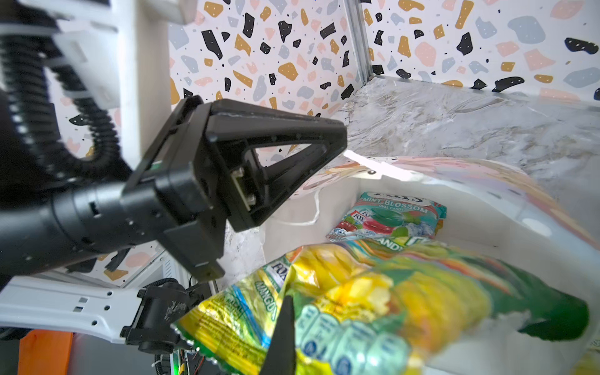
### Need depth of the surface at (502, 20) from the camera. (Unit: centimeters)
Approx. 39.3cm.

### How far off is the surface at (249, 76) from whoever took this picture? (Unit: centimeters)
Approx. 56.2cm.

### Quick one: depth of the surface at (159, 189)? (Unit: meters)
Approx. 0.077m.

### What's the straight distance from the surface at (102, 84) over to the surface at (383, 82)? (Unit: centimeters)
Approx. 70.6cm.

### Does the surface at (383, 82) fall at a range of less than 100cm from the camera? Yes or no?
Yes.

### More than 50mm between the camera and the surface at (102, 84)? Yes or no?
Yes.

